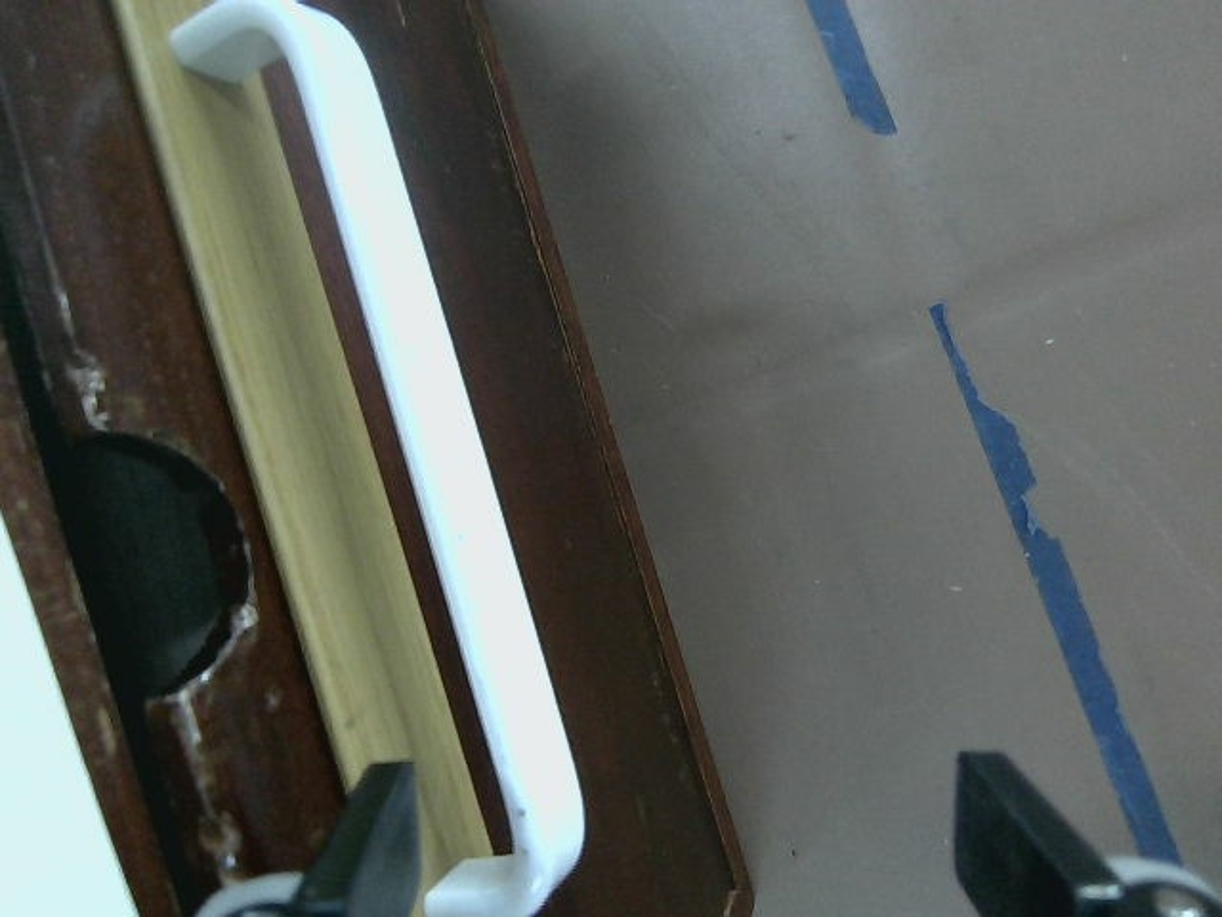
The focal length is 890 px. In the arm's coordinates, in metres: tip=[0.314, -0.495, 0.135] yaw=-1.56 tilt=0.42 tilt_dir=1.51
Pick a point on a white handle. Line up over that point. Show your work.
White handle: at (235, 37)
Spot straight below the gripper: (828, 599)
Gap right in the image ≈ -0.071 m
Gap up in the image ≈ 0.133 m
Image right, in the arm's axes = (cos(yaw), sin(yaw)) = (cos(-1.56), sin(-1.56)) = (0.011, -1.000)
Image up, in the arm's axes = (-sin(yaw), cos(yaw)) = (1.000, 0.011)
Move = gap right × image right + gap up × image up = -0.071 × (0.011, -1.000) + 0.133 × (1.000, 0.011) = (0.132, 0.072) m
New position = tip + move = (0.314, -0.495) + (0.132, 0.072) = (0.446, -0.423) m
Distance to move = √(0.132² + 0.072²) = 0.150 m
Already lined up (within 0.02 m)? 0.150 ≥ 0.02, so no
